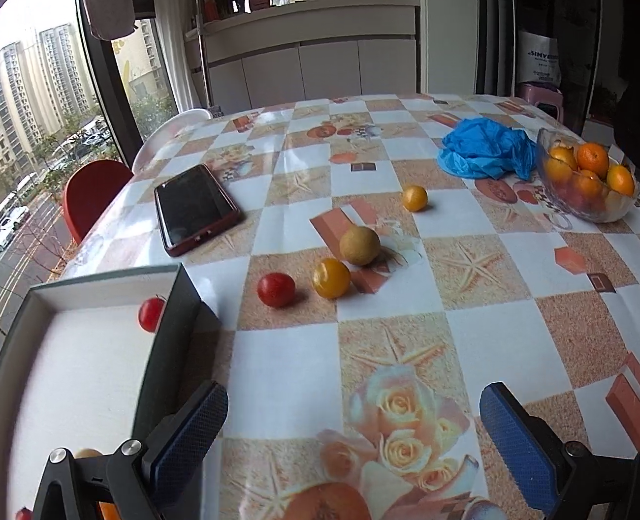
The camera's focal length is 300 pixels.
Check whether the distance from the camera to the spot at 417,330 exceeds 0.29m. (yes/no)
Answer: No
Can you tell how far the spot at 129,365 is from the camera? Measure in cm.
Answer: 16.4cm
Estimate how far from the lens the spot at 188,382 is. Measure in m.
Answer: 0.154m
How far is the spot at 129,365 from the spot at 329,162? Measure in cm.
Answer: 26.7cm
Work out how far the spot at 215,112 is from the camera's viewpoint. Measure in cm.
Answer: 121.2cm
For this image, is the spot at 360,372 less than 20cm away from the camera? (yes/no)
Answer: Yes
